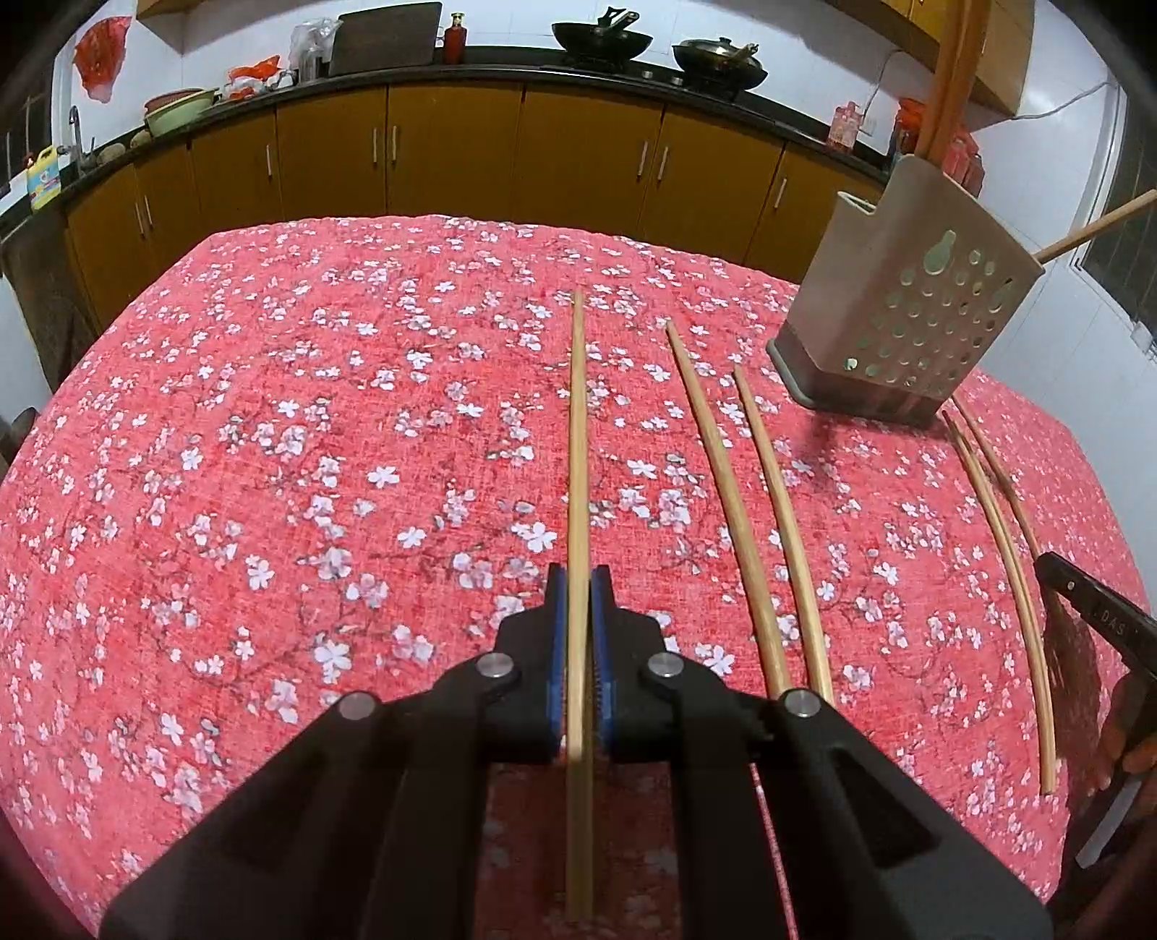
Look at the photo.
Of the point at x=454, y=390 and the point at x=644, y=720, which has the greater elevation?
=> point at x=644, y=720
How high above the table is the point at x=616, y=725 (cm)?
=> 4.9
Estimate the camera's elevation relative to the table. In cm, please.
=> 12.2
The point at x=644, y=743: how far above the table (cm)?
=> 4.9
